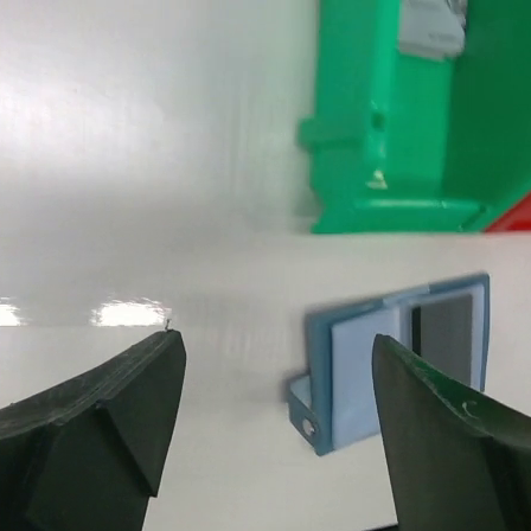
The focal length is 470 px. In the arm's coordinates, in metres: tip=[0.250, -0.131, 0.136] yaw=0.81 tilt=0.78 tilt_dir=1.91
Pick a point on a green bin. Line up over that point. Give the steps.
Green bin: at (423, 141)
Where the gripper would land: (195, 273)
Gap right in the image: about 0.150 m
Gap up in the image: about 0.077 m
Image right, in the arm's axes = (cos(yaw), sin(yaw)) = (cos(0.81), sin(0.81)) = (0.689, 0.724)
Image up, in the arm's axes = (-sin(yaw), cos(yaw)) = (-0.724, 0.689)
Move = gap right * image right + gap up * image up = 0.150 * (0.689, 0.724) + 0.077 * (-0.724, 0.689) = (0.048, 0.162) m
Target = tip + move = (0.250, -0.131) + (0.048, 0.162) = (0.298, 0.031) m
Distance to move = sqrt(0.048^2 + 0.162^2) = 0.169 m
Lined up before moving (within 0.02 m)? 0.169 >= 0.02, so no
